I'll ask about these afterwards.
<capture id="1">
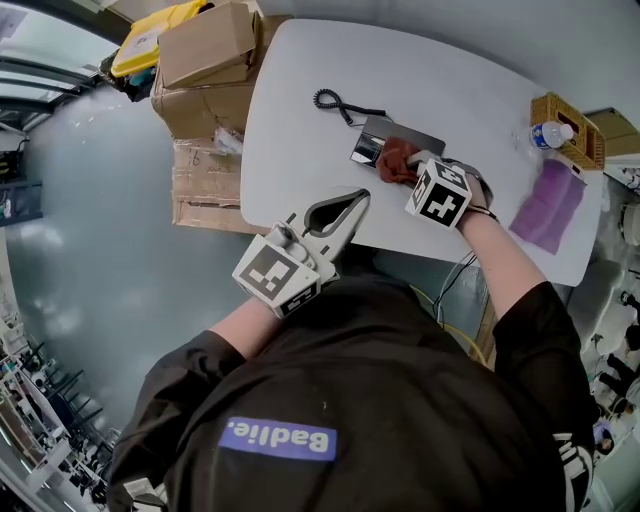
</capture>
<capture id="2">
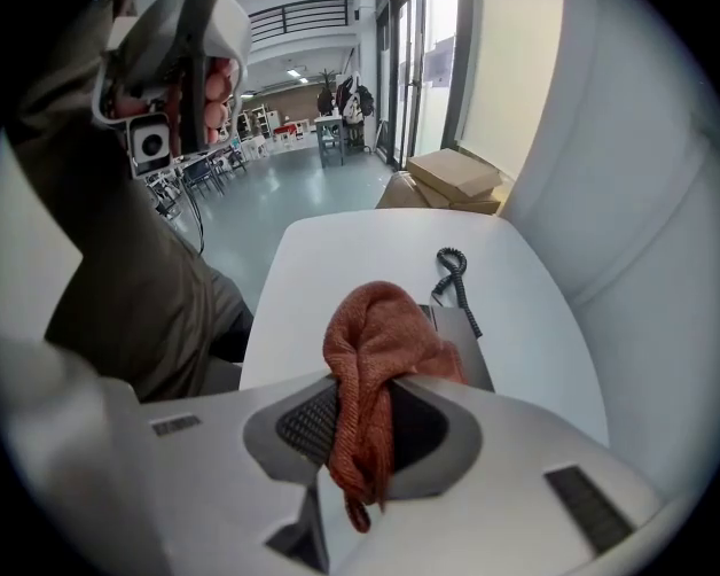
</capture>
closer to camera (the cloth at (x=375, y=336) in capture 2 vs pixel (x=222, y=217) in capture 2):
the cloth at (x=375, y=336) in capture 2
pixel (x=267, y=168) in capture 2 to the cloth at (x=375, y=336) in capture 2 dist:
414 centimetres
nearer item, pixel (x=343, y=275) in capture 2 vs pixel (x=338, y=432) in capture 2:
pixel (x=338, y=432) in capture 2
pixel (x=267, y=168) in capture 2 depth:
285 centimetres
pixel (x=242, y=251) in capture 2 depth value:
150 centimetres
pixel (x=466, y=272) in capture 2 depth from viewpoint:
27 centimetres
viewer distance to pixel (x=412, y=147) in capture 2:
152 centimetres
